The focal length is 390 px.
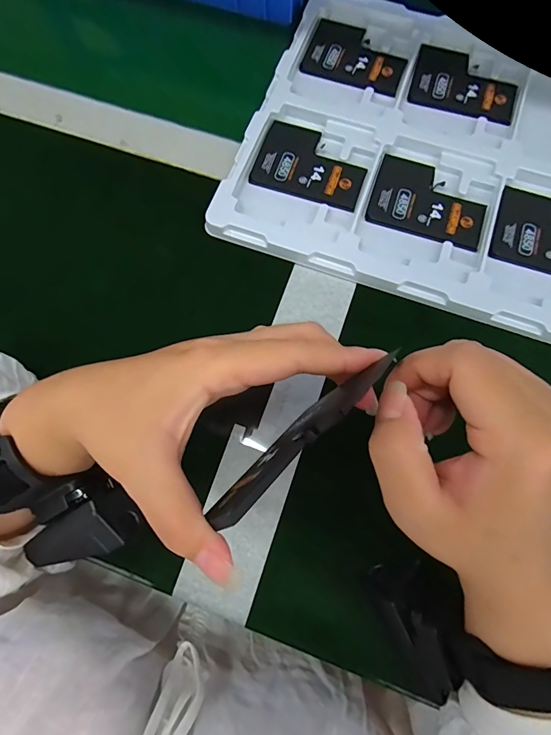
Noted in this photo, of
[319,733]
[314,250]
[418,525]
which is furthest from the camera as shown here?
[314,250]

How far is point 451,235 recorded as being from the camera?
1.031ft

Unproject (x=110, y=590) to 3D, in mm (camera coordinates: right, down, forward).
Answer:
(-126, 170, 301)

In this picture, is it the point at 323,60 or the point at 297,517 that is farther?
the point at 323,60

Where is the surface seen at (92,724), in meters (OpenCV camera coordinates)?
(-0.080, 0.157, 0.173)

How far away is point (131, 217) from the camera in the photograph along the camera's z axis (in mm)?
340

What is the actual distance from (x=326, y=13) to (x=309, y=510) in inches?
18.01

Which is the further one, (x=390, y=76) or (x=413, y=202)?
(x=390, y=76)

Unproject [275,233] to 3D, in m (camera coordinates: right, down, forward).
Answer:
(0.000, -0.105, 0.309)

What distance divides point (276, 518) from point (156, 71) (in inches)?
29.33

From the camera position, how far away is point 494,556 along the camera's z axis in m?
0.153

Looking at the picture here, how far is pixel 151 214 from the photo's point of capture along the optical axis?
340mm

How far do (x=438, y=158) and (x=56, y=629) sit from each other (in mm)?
423

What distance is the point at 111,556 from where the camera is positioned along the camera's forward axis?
0.259 m

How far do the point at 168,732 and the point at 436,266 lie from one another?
32.9 cm

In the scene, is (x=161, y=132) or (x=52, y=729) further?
(x=161, y=132)

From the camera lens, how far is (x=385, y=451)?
0.150 meters

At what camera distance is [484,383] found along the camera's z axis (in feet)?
0.471

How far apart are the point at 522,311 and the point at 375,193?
0.480ft

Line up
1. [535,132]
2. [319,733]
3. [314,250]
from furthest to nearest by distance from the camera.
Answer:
[535,132] → [314,250] → [319,733]

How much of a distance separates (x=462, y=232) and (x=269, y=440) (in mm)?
225

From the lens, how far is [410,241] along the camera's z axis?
0.313 metres

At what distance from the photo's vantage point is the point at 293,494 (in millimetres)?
271
